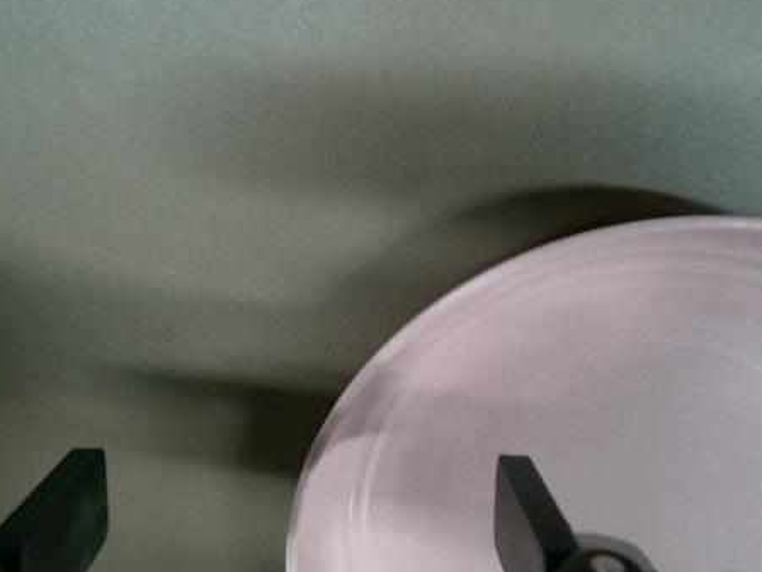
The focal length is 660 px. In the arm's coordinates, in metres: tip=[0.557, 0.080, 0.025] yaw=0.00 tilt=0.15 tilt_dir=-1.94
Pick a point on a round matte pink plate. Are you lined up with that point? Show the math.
Round matte pink plate: pixel (684, 368)
Going straight down, the gripper lands at: (307, 466)
Gap right in the picture ~ 0.102 m
Gap up in the picture ~ 0.021 m
Picture right, in the arm's axes = (cos(yaw), sin(yaw)) = (cos(0.00), sin(0.00)) = (1.000, 0.000)
Picture up, in the arm's axes = (-sin(yaw), cos(yaw)) = (0.000, 1.000)
Move = gap right * picture right + gap up * picture up = 0.102 * (1.000, 0.000) + 0.021 * (0.000, 1.000) = (0.102, 0.021) m
Target = tip + move = (0.557, 0.080) + (0.102, 0.021) = (0.659, 0.101) m
Distance to move = sqrt(0.102**2 + 0.021**2) = 0.104 m
Lined up (within 0.02 m)? 0.104 >= 0.02, so no
